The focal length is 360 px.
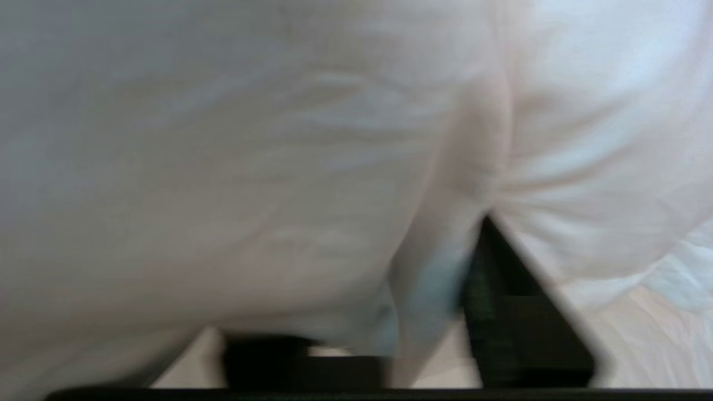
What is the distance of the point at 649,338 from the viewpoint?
1.263ft

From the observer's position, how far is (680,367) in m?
0.397
